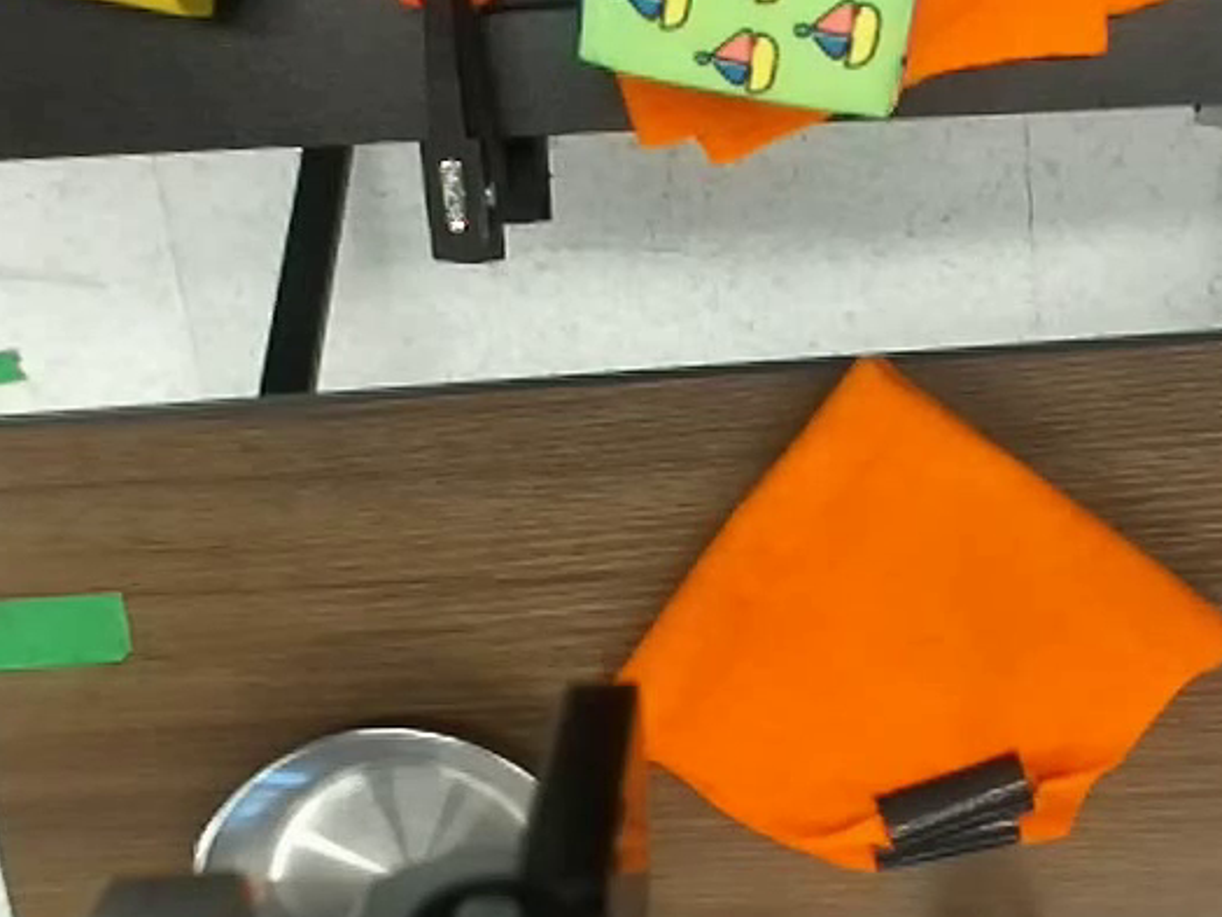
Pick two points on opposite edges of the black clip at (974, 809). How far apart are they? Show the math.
True span ≈ 4.9 cm
Edges: (890, 838), (1032, 791)
Apparent span = √((1032 - 890)² + (838 - 791)²) = 150 px
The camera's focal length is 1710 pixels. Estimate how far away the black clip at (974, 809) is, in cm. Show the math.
Depth = focal length · true span / apparent span = 1710 · 4.9 / 150 = 55.9 cm
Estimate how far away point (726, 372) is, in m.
0.543
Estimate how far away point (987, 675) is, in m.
0.561
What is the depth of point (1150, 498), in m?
0.551
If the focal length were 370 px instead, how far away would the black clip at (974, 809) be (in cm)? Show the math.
Depth = focal length · true span / apparent span = 370 · 4.9 / 150 = 12.1 cm
